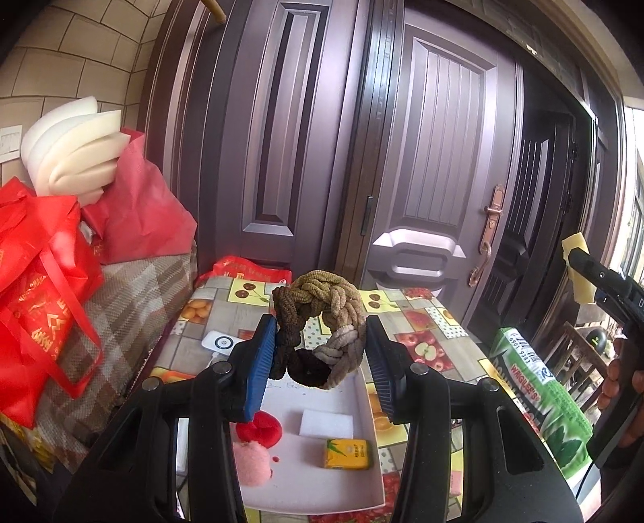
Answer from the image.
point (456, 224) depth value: 102.2 centimetres.
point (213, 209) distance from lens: 91.7 centimetres.
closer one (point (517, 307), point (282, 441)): Point (282, 441).
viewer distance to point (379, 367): 8.6 centimetres.
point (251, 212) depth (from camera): 95.4 centimetres.
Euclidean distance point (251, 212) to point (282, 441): 82.7 centimetres.
